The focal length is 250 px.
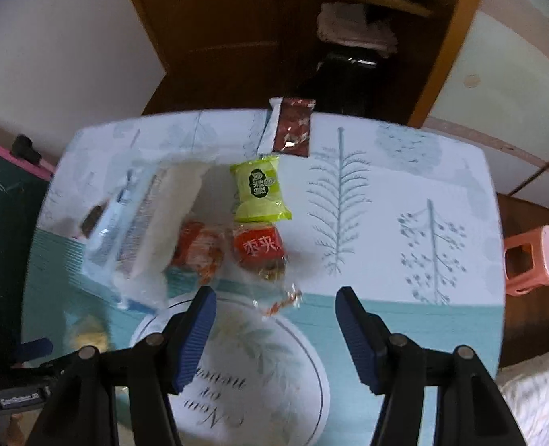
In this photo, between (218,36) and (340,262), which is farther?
(218,36)

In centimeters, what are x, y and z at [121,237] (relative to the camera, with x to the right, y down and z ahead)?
(-13.1, 1.2, 18.2)

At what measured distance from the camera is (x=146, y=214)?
183 millimetres

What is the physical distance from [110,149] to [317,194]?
292mm

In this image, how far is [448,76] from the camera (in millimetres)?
440

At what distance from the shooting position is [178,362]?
6.8cm

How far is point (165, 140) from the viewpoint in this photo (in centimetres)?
27.5

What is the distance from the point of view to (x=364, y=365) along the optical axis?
0.076 meters

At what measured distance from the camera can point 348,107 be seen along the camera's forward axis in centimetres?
91.7

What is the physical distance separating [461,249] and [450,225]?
29mm

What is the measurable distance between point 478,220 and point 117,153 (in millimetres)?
458

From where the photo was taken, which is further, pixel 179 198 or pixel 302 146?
pixel 302 146

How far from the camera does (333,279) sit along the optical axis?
203mm

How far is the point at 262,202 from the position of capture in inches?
7.99

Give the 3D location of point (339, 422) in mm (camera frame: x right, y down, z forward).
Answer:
(57, 176, 158)

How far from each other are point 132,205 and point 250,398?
0.202 m

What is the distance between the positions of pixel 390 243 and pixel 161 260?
7.72 inches

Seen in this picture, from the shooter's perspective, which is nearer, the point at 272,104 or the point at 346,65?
the point at 272,104

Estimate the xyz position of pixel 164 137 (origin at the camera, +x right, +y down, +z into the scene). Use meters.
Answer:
(-0.139, -0.108, 0.276)

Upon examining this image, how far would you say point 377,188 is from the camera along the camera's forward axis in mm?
226

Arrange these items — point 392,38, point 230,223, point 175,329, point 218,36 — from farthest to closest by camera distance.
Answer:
point 218,36 → point 392,38 → point 230,223 → point 175,329

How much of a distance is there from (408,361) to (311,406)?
0.153 m

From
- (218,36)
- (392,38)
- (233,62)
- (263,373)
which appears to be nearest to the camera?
(263,373)
